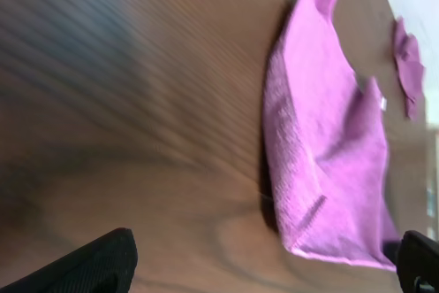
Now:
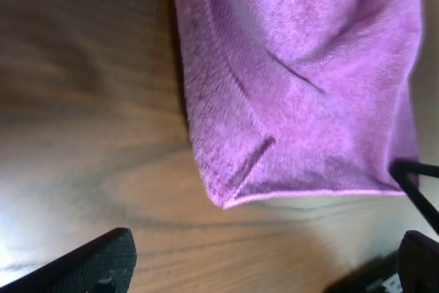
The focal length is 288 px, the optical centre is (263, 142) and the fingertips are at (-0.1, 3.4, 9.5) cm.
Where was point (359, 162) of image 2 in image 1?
[359, 243]
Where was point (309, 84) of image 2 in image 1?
[325, 175]
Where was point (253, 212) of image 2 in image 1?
[292, 278]
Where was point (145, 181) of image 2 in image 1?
[236, 230]
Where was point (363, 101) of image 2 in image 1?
[357, 194]
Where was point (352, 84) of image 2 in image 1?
[350, 181]
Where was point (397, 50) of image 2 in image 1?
[374, 159]
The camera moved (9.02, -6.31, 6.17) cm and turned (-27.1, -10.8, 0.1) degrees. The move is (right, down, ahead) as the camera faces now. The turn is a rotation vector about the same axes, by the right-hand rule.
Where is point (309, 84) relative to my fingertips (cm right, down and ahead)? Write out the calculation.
In image 1: (325, 175)
Lens distortion: small
With the camera's turn undone = (325, 175) rotated by (27.1, 10.8, -0.1) degrees = (392, 31)
Shift in x = 392 − 309 = 83 px
Pixels from centre = 392 − 263 = 129 px
Depth = (focal length × move right − pixels from centre × move ahead) / shift = (288 × 9.02 − 129 × 6.17) / 83 = (2597.76 − 795.93) / 83 = 1801.83 / 83 = 21.7 cm
Right of the camera = (x − centre x) × depth / focal length = (309 − 263) × 21.7 / 288 = 3.5 cm
Down from the camera = (y − centre y) × depth / focal length = (84 − 142) × 21.7 / 288 = -4.4 cm
Offset = (right, down, depth) − fingertips = (3.5, -4.4, 21.7) − (-0.1, 3.4, 9.5) = (3.6, -7.8, 12.2) cm
Between the fingers? no
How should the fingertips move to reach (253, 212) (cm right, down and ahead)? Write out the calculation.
In image 1: (292, 278)
Lens distortion: small
With the camera's turn undone = (292, 278) rotated by (27.1, 10.8, -0.1) degrees = (344, 134)
Shift in x = 344 − 253 = 91 px
Pixels from centre = 344 − 263 = 81 px
Depth = (focal length × move right − pixels from centre × move ahead) / shift = (288 × 9.02 − 81 × 6.17) / 91 = (2597.76 − 499.77) / 91 = 2097.99 / 91 = 23.1 cm
Right of the camera = (x − centre x) × depth / focal length = (253 − 263) × 23.1 / 288 = -0.8 cm
Down from the camera = (y − centre y) × depth / focal length = (212 − 142) × 23.1 / 288 = 5.6 cm
Offset = (right, down, depth) − fingertips = (-0.8, 5.6, 23.1) − (-0.1, 3.4, 9.5) = (-0.7, 2.2, 13.6) cm
Between the fingers? no
